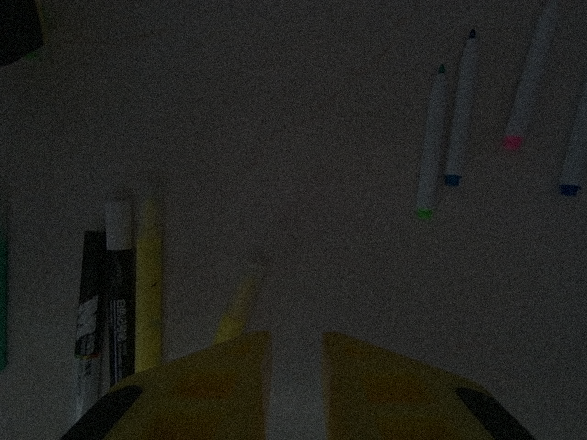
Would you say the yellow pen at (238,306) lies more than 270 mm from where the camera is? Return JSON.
{"value": false}
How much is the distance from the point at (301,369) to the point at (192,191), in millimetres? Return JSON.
{"value_mm": 132}
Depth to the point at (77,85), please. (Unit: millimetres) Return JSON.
{"value_mm": 242}
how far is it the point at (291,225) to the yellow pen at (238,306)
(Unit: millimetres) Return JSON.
{"value_mm": 59}
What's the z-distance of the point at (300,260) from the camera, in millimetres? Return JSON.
{"value_mm": 221}
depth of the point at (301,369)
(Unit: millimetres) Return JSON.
{"value_mm": 222}
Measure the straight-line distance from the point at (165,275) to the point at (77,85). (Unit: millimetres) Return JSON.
{"value_mm": 143}
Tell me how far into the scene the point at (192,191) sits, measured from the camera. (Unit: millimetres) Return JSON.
{"value_mm": 231}
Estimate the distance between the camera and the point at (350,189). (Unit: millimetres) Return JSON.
{"value_mm": 216}
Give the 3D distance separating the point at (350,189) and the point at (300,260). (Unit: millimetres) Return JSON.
{"value_mm": 53}
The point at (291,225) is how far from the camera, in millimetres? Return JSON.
{"value_mm": 222}
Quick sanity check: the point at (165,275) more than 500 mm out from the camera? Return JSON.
{"value": false}
